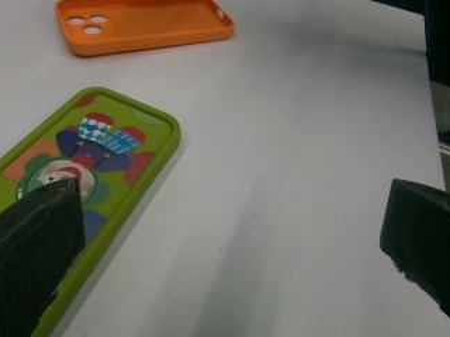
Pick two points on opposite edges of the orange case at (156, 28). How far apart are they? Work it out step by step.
Real size ≈ 15.0 cm
Opposite edges: (62, 28), (232, 28)
Size in the image = 232 - 62 = 170 px
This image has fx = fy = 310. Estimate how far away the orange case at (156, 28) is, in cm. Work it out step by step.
Distance = focal length * real size / size in the image = 310 * 15.0 / 170 = 27.4 cm
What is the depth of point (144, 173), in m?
0.17
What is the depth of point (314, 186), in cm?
19.8
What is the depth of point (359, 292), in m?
0.16
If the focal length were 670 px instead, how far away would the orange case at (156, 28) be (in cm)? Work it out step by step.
Distance = focal length * real size / size in the image = 670 * 15.0 / 170 = 59.1 cm
